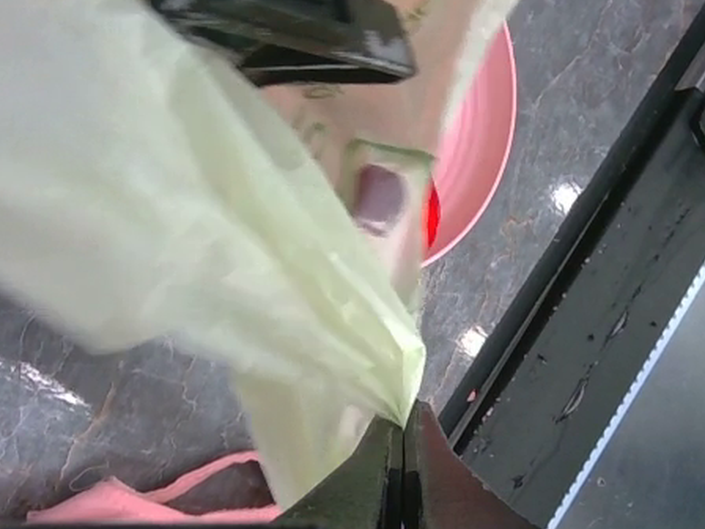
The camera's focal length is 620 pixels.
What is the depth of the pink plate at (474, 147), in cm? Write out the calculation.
Actual span ≈ 13.0 cm
Edges: (438, 257), (511, 39)
Span in pixels = √((511 − 438)² + (257 − 39)²) = 230 px
Depth = focal length × actual span ÷ span in pixels = 620 × 13.0 ÷ 230 = 35.0 cm
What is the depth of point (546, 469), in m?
0.48
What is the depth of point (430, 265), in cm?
38.6
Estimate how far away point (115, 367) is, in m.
0.30
